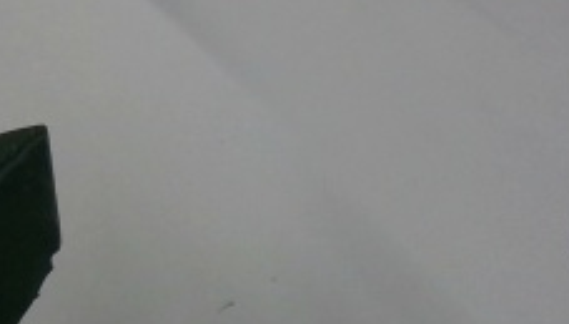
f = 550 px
is the surface at x=422, y=126 more distant from the lens than the surface at x=254, y=219
yes

Checking: how far is the surface at x=319, y=6 from the surface at x=452, y=267?
15.9 centimeters

From the camera's point of view, is the surface at x=319, y=6 or the surface at x=101, y=79 farther away?
the surface at x=319, y=6

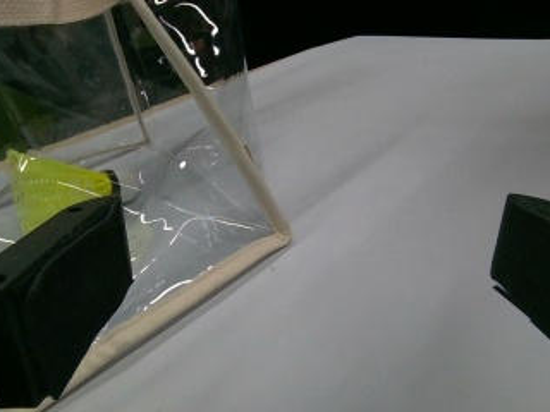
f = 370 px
is the surface at x=373, y=93 more distant from the lens than the surface at x=229, y=138
yes

Checking: how far is the surface at x=336, y=388 from the surface at x=229, y=138?
13.4 centimeters

From the camera's point of view, is the surface at x=73, y=251 or the surface at x=372, y=261 farther away?
the surface at x=372, y=261

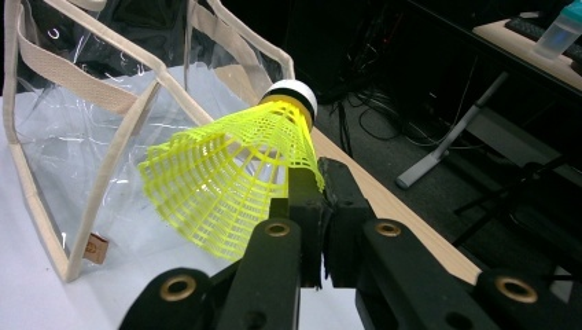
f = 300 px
is the surface at x=144, y=239 more distant from the lens than the surface at x=393, y=205
no

Checking: how far is the surface at x=427, y=226 from the surface at x=452, y=114?
153.0 centimeters

From the camera's point of view, is the surface at x=486, y=290 or the surface at x=452, y=114 farther away?
the surface at x=452, y=114

